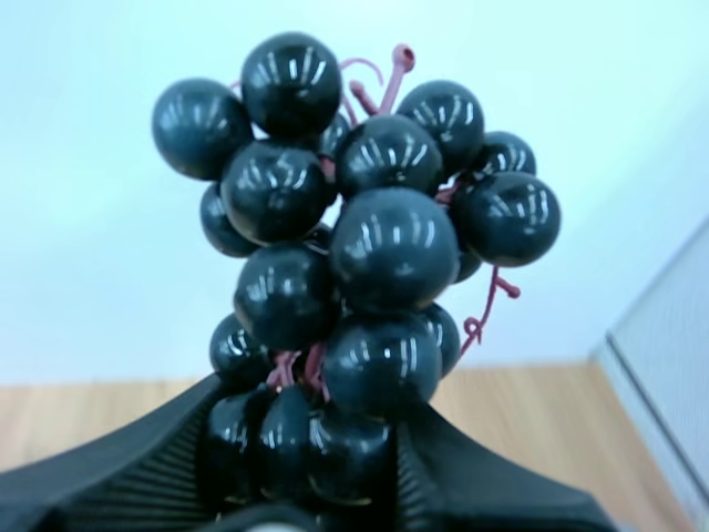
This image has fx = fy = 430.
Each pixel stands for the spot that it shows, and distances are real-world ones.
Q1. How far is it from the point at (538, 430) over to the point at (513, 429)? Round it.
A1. The estimated distance from the point at (513, 429) to the point at (538, 430) is 3 centimetres.

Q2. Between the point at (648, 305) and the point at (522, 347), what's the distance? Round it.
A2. The actual distance between the point at (648, 305) and the point at (522, 347) is close to 14 centimetres.

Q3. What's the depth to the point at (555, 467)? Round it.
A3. Measured from the camera, the point at (555, 467) is 46 centimetres away.

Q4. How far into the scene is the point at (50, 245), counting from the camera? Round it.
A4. The depth of the point at (50, 245) is 33 centimetres.

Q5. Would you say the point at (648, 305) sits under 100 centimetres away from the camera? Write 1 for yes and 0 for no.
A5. 1

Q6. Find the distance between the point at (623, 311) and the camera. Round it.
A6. The camera's distance to the point at (623, 311) comes out to 49 centimetres.

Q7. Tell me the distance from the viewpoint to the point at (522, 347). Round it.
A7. The scene depth at the point at (522, 347) is 53 centimetres.

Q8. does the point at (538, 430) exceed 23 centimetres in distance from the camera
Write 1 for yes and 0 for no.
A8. 1

